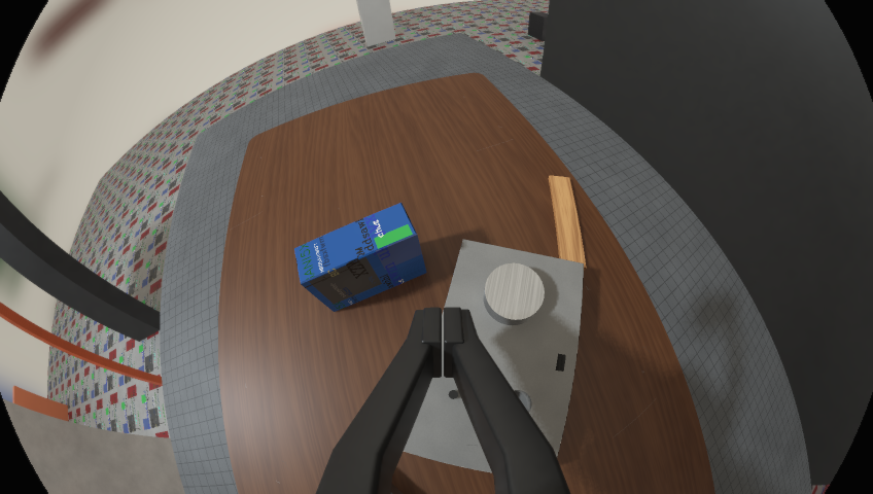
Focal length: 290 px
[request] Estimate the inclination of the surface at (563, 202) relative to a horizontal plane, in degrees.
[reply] approx. 0°
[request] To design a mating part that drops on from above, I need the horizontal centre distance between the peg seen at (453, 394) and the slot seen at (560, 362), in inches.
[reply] approx. 2.5 inches
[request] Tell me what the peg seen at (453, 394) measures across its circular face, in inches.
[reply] approx. 0.2 inches
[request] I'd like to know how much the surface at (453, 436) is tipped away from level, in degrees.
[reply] approx. 0°
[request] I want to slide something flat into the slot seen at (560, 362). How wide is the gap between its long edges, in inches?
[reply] approx. 0.2 inches
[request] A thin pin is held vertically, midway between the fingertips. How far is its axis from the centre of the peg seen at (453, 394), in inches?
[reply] approx. 1.1 inches
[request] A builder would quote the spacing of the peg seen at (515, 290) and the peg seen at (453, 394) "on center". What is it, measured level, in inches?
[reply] approx. 2.6 inches
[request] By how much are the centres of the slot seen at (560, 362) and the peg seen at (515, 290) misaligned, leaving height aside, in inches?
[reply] approx. 1.9 inches
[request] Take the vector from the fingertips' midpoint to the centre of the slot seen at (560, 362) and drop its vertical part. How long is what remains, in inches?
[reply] approx. 2.6 inches
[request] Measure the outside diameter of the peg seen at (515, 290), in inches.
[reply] approx. 1.4 inches
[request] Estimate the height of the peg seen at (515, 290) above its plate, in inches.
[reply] approx. 0.5 inches
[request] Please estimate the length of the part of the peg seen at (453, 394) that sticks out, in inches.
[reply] approx. 0.3 inches
